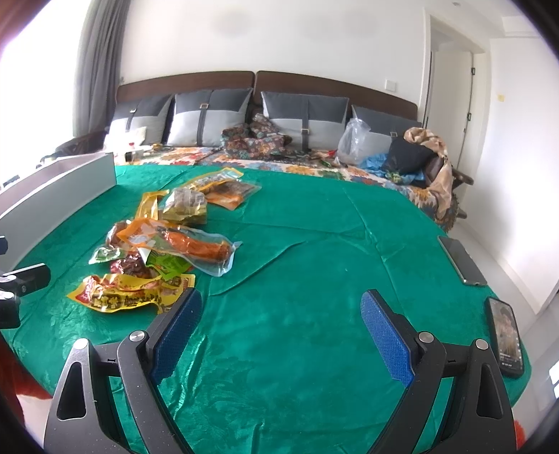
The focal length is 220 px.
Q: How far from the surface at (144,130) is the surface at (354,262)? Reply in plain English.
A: Looks like 157.3 centimeters.
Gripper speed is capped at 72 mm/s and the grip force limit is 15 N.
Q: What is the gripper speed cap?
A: 72 mm/s
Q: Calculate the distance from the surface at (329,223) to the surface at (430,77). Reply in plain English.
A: That's roughly 185.7 centimeters.
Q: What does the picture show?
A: A gripper's two dark jaws face a table with a green cover, with a pile of colourful snack packets on the left, two phones on the right and a sofa with cushions behind.
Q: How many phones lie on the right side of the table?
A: There are two phones.
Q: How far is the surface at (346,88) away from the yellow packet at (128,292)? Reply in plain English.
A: Best guess: 162.4 centimeters.
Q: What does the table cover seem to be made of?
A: Green fabric
